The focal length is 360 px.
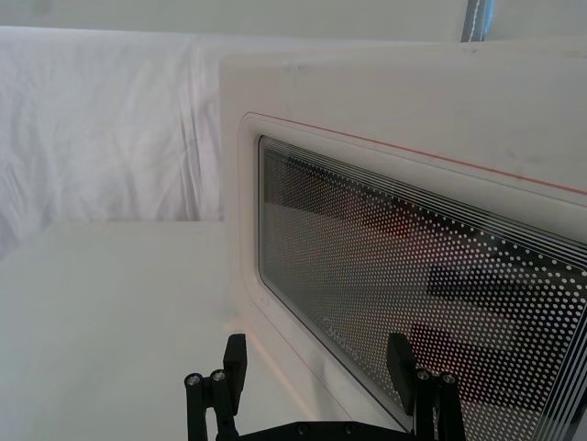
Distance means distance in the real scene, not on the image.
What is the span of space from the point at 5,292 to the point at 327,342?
1.320 ft

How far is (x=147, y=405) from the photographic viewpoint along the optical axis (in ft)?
0.946

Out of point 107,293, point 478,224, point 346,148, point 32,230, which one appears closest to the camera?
point 478,224

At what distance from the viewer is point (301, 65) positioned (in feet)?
0.682

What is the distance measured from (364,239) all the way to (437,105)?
0.277 ft

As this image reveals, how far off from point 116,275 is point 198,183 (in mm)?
252

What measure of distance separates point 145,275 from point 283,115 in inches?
13.08

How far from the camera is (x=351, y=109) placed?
0.591 feet

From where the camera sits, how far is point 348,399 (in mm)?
232

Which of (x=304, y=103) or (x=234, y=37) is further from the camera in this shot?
(x=234, y=37)

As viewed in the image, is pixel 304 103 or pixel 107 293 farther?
pixel 107 293

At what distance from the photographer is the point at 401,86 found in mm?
153

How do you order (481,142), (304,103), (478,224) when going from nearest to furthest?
1. (481,142)
2. (478,224)
3. (304,103)

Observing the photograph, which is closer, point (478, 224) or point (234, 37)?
point (478, 224)

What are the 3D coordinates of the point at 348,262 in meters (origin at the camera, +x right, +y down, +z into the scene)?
(0.031, 0.024, 0.217)

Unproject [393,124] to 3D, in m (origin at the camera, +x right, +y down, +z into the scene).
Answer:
(0.043, -0.043, 0.161)

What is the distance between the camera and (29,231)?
0.669 m

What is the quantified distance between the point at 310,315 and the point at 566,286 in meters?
0.170

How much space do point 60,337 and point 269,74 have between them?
325mm

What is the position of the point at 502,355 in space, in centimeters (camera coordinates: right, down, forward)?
(9.0, 5.9, 15.8)

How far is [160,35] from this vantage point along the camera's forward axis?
0.591m

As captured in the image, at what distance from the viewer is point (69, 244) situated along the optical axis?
0.537 metres

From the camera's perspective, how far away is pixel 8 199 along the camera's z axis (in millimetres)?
647
